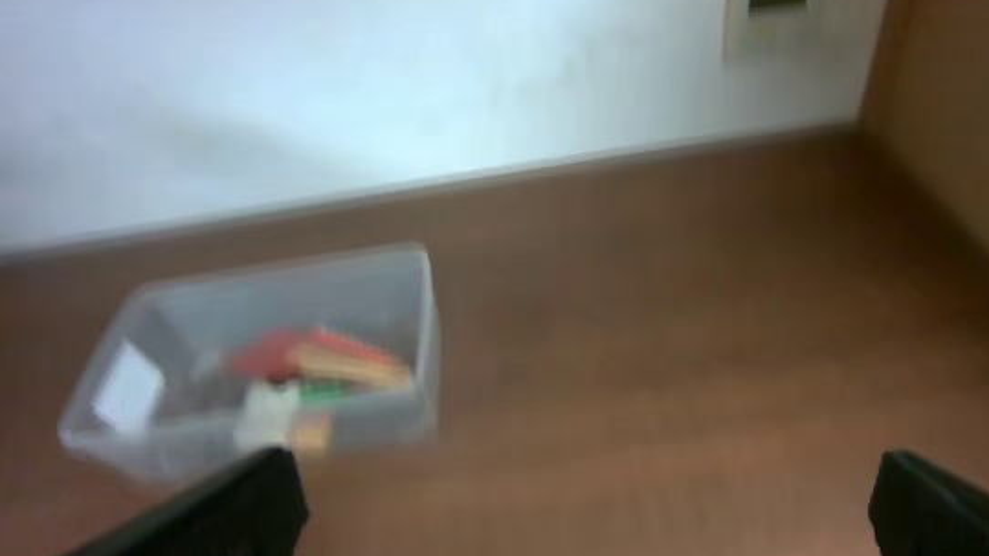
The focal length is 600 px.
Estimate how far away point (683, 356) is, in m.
0.634
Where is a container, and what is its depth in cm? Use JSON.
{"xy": [311, 294], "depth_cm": 65.3}
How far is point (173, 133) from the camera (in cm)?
79.0
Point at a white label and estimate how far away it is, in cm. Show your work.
Pixel: (131, 389)
Edges: (104, 378), (156, 401)
Span in the image = sqrt((156 - 104)^2 + (401 - 378)^2) = 57 px
True span: about 5.7 cm
Distance = focal length * true span / span in the image = 600 * 5.7 / 57 = 60.0 cm
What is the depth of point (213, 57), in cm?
73.5
